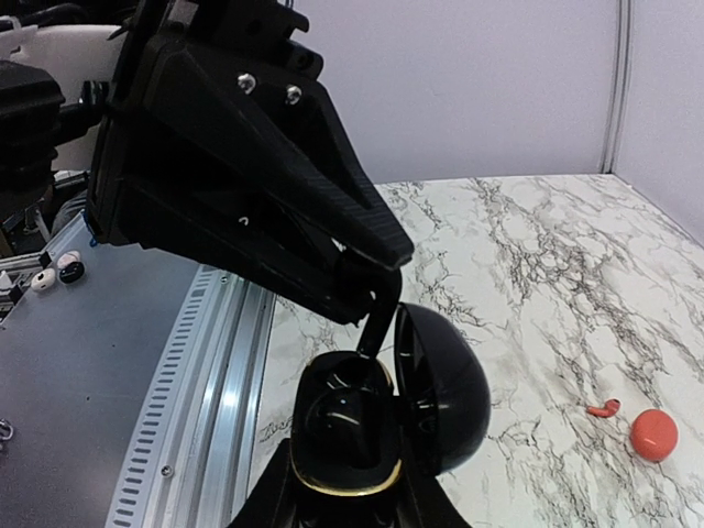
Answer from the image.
**How far is the spot at pixel (299,388) from the spot at pixel (581,496)? I need it in millimetres.**
about 280 mm

**How far is the spot at pixel (309,305) from the spot at pixel (457,475)? I need it in millimetres.**
about 242 mm

**How far is the spot at pixel (228,263) from the spot at pixel (481,352)? I need it in millimetres.**
about 323 mm

**Could you estimate how far the spot at pixel (299,388) is from the camera? I need it in millimetres.**
about 90 mm

**More than 70 mm between the camera and the spot at pixel (228,263)? Write 1 for yes and 0 for no.**
1

